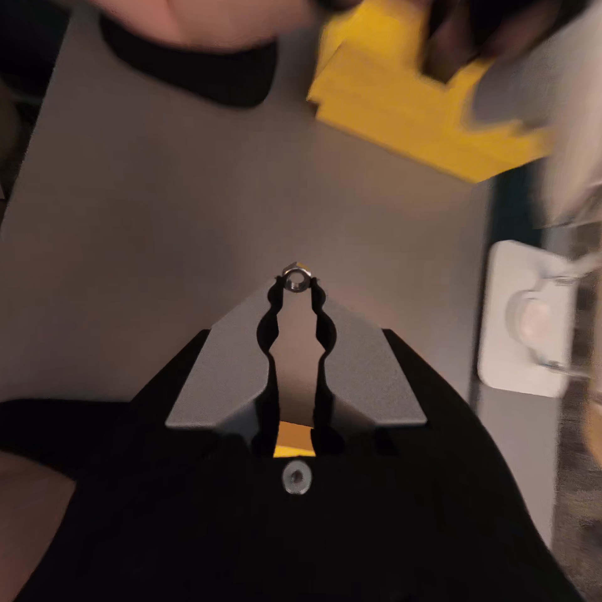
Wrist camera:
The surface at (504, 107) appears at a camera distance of 0.111 m.
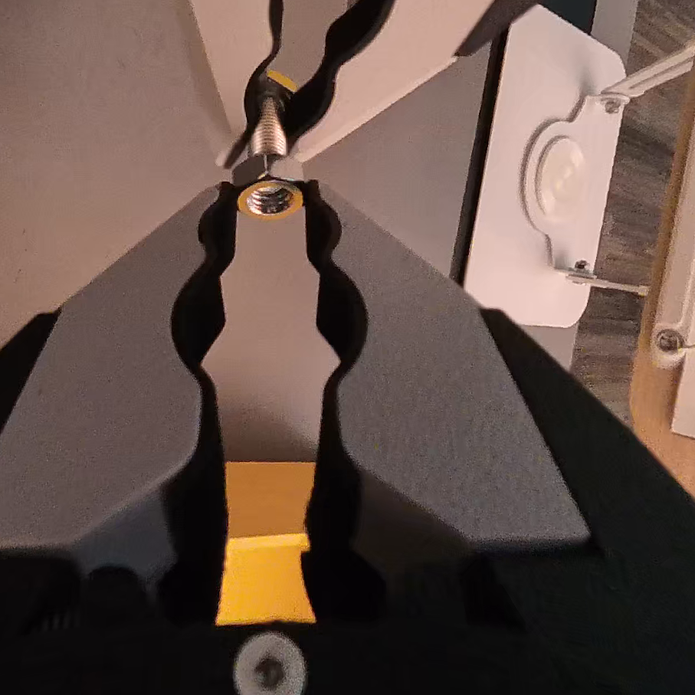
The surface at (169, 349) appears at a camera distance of 0.087 m.
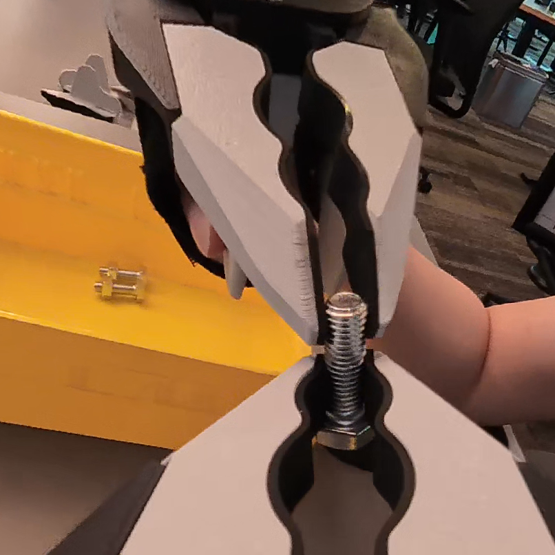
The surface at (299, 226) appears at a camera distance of 0.127 m.
